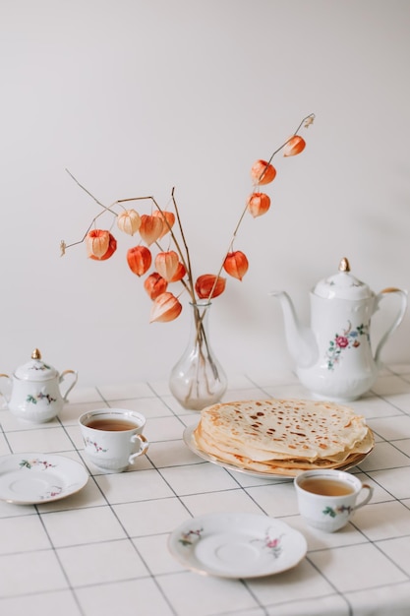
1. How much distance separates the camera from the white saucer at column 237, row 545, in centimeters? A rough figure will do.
143 cm
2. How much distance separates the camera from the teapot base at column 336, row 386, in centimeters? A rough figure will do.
186 cm
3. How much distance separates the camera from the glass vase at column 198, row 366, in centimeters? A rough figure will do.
180 cm
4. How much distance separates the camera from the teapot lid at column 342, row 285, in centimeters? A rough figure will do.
185 cm
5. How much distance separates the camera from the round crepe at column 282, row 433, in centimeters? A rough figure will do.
163 cm
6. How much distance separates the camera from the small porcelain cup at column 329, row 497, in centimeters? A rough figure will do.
146 cm
